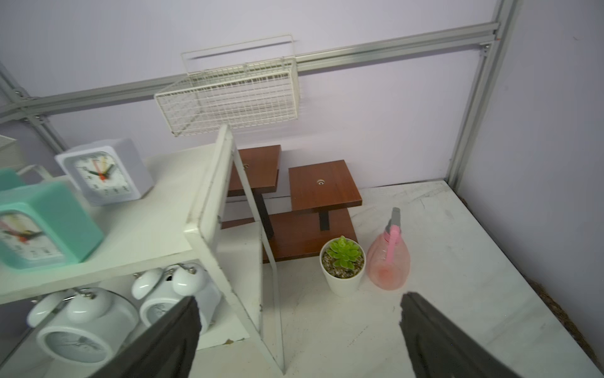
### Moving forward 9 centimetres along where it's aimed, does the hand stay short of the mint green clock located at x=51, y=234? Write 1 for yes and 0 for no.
0

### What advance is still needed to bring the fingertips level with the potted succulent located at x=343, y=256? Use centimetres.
The potted succulent located at x=343, y=256: 24.6 centimetres.

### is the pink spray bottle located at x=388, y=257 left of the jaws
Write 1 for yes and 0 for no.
0

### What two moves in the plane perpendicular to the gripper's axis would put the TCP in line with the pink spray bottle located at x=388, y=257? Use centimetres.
Move 15.7 centimetres to the right and 18.5 centimetres down.

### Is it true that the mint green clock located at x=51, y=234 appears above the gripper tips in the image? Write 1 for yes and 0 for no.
1.

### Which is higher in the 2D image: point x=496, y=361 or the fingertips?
The fingertips are higher in the 2D image.

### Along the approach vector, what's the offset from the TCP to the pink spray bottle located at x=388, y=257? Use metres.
0.218 metres more.

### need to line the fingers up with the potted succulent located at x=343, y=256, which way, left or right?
For the potted succulent located at x=343, y=256, it's right.

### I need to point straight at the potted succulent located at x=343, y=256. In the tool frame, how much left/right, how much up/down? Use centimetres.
The alignment correction needed for the potted succulent located at x=343, y=256 in the gripper frame is 8.3 centimetres to the right and 20.9 centimetres down.

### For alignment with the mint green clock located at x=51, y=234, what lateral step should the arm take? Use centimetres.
19.1 centimetres to the left, more or less.

